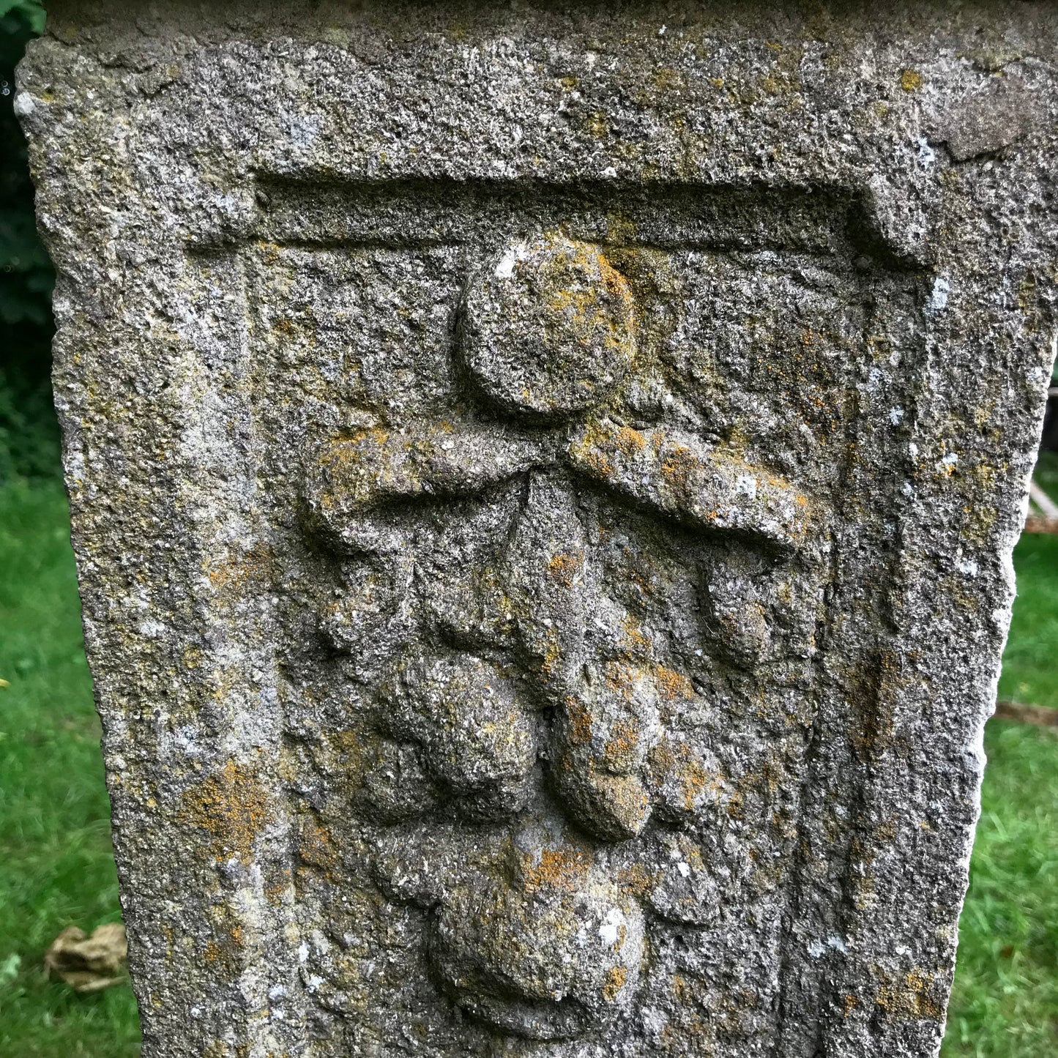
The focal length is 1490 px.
- nearer the camera? the dry leaf on grass or the carved circular disc
Tell me briefly.
- The carved circular disc.
- What is the depth value of the point at (568, 83), in inches? Tell me briefly.
- Roughly 33.1 in.
- Tell me the distance between the point at (283, 297) and the carved circular disc at (549, 327). I need it in inches. Tell me briefly.
- Looks like 6.4 in.
- depth from camera for the point at (283, 297)
I need it in inches. Answer in a sentence.
- It's roughly 35.3 in from the lens.
